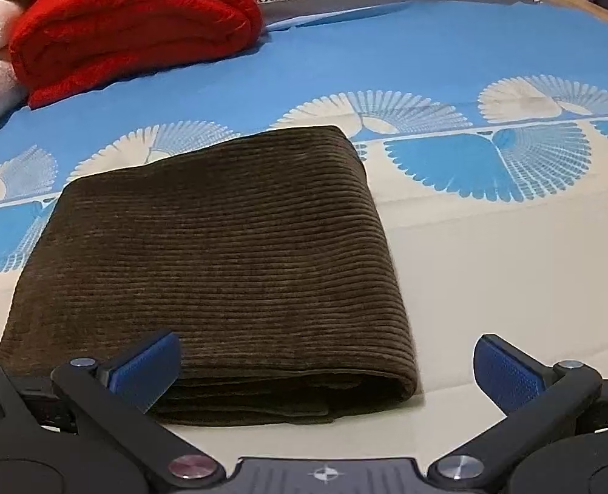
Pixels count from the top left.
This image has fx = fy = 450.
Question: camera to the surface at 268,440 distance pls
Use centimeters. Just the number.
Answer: 28.9

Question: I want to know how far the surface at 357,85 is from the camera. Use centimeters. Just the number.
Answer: 71.1

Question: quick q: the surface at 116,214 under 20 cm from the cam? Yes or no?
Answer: no

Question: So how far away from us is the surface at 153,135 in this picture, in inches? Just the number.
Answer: 27.3

